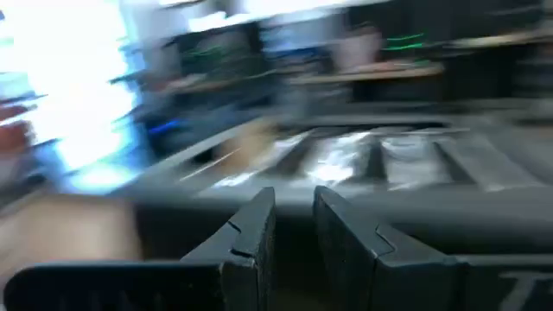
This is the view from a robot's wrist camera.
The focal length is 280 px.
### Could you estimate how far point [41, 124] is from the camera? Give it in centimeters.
Approximately 287.6 centimeters.

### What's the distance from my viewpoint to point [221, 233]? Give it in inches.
Approximately 2.7 inches.

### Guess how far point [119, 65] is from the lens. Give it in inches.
Approximately 123.8 inches.

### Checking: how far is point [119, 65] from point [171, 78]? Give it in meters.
Approximately 0.685 meters.

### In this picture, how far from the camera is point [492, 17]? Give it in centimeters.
Approximately 183.4 centimeters.

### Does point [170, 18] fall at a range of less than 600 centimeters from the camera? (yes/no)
Yes.

